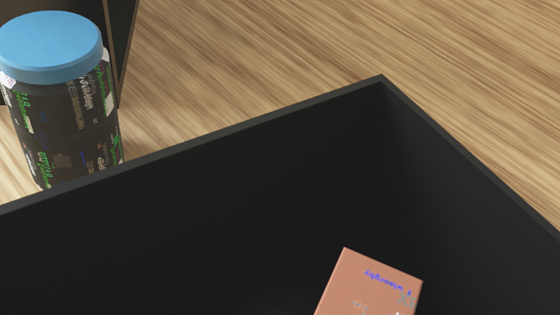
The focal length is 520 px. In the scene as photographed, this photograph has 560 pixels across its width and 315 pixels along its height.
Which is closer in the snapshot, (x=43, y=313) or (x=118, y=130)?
(x=43, y=313)

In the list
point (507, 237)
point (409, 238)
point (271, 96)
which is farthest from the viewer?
point (271, 96)

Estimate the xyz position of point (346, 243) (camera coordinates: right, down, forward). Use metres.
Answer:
(0.052, 0.067, 0.402)

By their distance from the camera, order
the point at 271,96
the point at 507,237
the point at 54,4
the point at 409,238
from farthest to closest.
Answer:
the point at 271,96, the point at 54,4, the point at 409,238, the point at 507,237

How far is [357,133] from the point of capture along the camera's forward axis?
330mm

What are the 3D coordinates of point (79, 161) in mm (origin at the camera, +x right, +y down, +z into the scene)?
(-153, 3, 396)

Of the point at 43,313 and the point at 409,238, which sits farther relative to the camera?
the point at 409,238

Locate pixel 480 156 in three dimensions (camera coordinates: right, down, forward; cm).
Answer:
(20.1, -0.1, 52.0)

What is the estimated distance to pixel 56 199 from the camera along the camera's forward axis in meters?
0.224

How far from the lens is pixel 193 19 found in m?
0.627

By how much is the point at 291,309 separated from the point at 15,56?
0.844ft

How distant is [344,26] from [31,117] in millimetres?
416

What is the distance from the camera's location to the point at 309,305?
1.257 feet

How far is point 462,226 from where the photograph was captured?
0.941 ft

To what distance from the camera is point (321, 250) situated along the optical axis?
0.417m

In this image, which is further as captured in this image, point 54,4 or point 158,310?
point 54,4

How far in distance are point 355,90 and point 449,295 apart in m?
0.139

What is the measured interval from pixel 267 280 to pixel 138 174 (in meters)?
0.183

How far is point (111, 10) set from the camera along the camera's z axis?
0.592m

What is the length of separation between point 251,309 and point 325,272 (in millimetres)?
66

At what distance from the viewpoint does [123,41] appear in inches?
21.83

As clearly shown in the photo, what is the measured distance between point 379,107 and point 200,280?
16.4 centimetres

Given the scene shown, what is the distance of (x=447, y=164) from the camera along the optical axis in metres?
0.281
